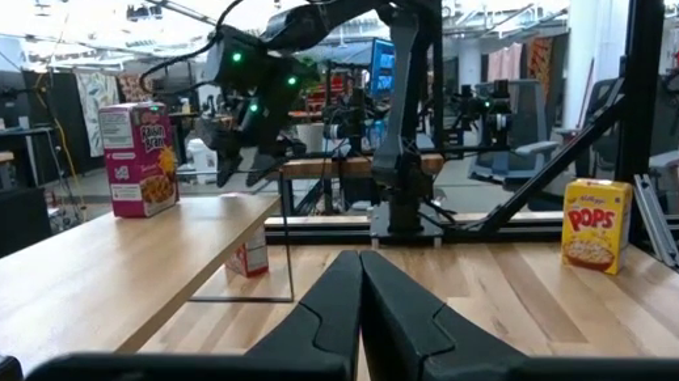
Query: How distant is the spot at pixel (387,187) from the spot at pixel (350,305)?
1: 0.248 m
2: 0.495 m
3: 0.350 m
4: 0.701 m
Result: 4
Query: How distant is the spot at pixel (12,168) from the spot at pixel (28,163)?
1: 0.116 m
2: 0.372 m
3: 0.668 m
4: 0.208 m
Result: 4
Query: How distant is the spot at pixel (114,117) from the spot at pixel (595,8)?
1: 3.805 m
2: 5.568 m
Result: 2
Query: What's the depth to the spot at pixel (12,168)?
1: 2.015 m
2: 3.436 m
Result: 2
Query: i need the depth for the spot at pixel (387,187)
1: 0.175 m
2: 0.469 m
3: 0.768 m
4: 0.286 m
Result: 3
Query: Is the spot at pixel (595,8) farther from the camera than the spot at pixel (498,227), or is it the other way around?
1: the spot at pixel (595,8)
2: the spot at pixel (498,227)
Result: 1
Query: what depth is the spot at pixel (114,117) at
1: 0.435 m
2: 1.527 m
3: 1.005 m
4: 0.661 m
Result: 1
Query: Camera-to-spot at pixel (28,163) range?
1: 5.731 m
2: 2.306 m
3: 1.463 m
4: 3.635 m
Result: 4
